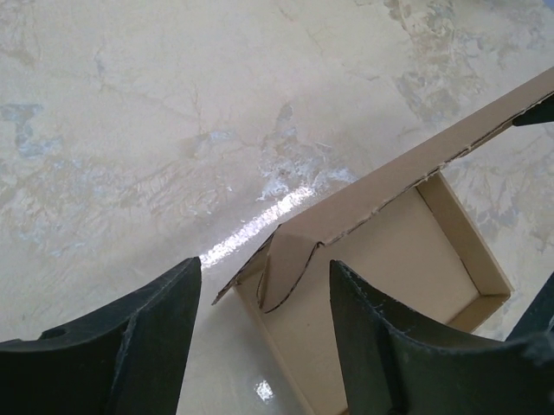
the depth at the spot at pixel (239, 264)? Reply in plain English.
Maybe 0.301 m.
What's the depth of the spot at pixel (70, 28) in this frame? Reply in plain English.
The camera is 0.329 m from the spot at pixel (70, 28).
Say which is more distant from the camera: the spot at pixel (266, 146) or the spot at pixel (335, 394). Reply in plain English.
The spot at pixel (266, 146) is the more distant one.
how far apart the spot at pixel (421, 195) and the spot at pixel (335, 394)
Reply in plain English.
0.198 m or so.
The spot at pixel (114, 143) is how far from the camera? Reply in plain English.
Maybe 0.305 m.
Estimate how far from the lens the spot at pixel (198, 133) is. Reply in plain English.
Estimated at 0.329 m.
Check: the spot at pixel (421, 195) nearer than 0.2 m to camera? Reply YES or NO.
NO
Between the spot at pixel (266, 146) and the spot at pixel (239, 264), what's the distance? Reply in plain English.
~0.123 m
